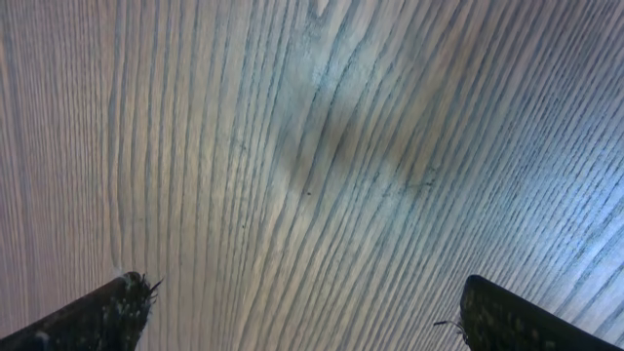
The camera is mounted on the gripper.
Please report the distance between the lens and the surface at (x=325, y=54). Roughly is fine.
16 cm.
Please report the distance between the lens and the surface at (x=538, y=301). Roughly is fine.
17 cm.
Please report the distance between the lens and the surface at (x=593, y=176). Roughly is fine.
14 cm.
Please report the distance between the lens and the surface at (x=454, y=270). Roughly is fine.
17 cm.
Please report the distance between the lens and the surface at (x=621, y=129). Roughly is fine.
13 cm.
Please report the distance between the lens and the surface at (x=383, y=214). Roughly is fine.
17 cm.
